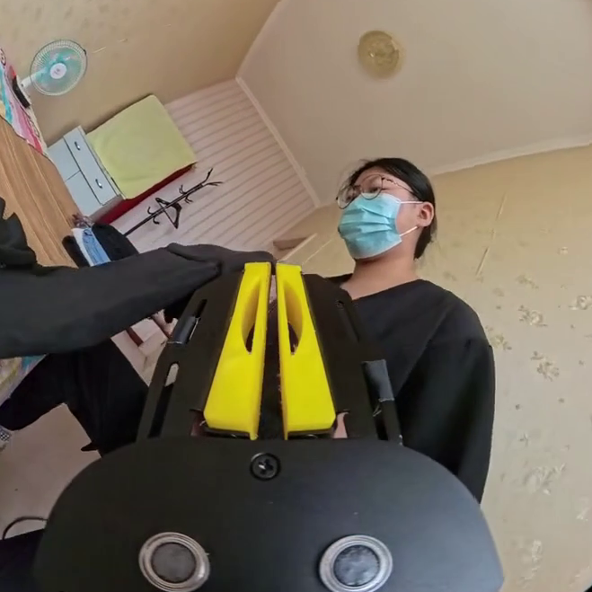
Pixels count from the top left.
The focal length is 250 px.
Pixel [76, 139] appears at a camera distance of 185cm.
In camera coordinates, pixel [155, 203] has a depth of 291cm.
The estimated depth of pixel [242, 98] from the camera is 334cm.
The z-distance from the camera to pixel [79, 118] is 172cm.
